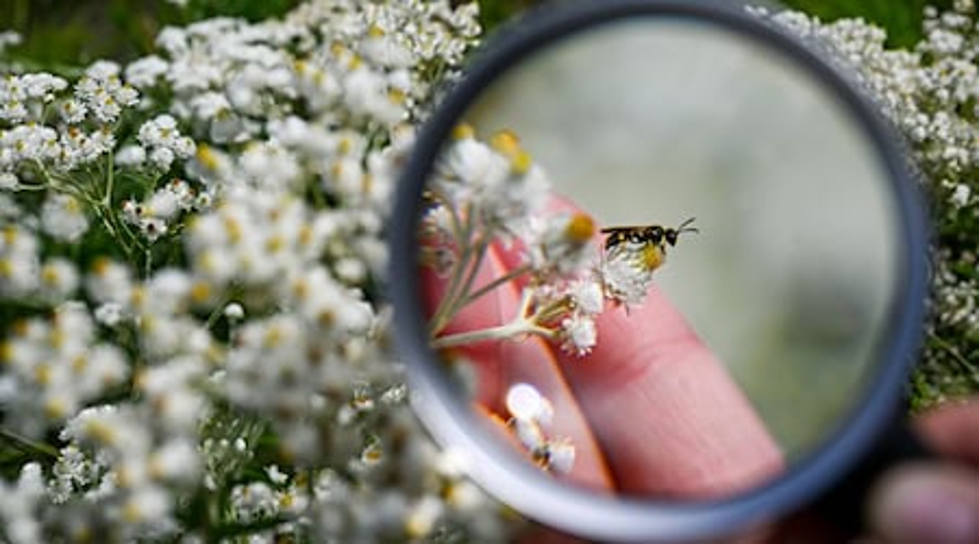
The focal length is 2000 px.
the white flower cluster seen at (516, 223) depth value (inches)	10.0
